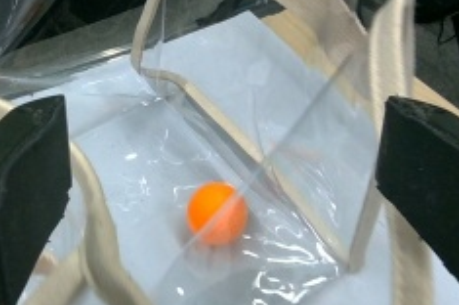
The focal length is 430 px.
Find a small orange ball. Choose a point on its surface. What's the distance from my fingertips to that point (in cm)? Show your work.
Where the fingertips would meet: pixel (222, 120), depth: about 11.2 cm
Small orange ball: pixel (215, 206), depth: about 27.9 cm
Ahead = object depth - fingertip depth = 27.9 - 11.2 = 16.7 cm
Right of the fingertips: about 0.9 cm
Down from the fingertips: about 6.6 cm
Total distance = sqrt(ahead^2 + right^2 + down^2) = sqrt(16.7^2 + 0.9^2 + 6.6^2) = 18.0 cm
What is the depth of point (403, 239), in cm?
11.4
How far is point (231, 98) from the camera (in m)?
0.381
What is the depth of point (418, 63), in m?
1.325
